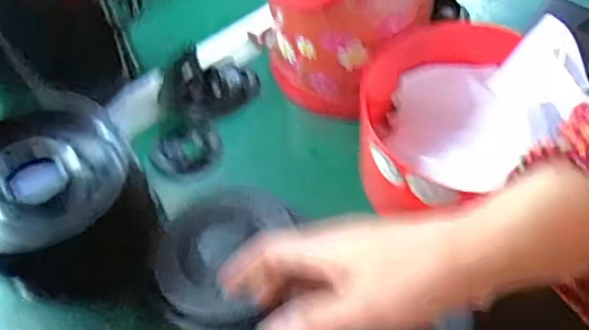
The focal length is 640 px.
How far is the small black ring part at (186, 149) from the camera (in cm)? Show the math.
Edge pixels: (150, 159), (221, 144)
Actual span ≈ 6.5 cm
Span in the image = √((221 - 150)² + (159 - 144)²) = 73 px
Depth = focal length × actual span / span in the image = 640 × 6.5 / 73 = 57.0 cm
